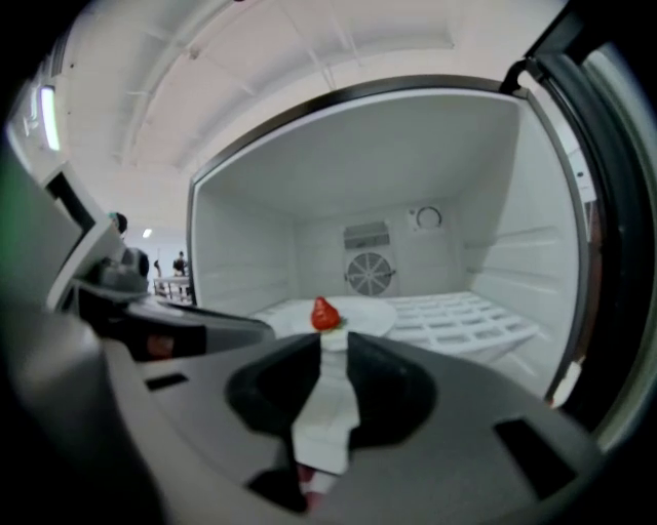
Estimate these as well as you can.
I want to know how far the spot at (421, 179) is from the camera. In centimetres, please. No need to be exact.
The depth is 18 centimetres.
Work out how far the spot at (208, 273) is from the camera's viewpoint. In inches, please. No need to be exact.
Its depth is about 7 inches.
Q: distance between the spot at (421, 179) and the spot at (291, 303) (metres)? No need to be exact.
0.31 metres or so.
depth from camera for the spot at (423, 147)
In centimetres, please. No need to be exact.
About 12 centimetres from the camera.
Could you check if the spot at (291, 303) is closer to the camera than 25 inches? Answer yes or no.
Yes
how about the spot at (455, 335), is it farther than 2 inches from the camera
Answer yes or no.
Yes
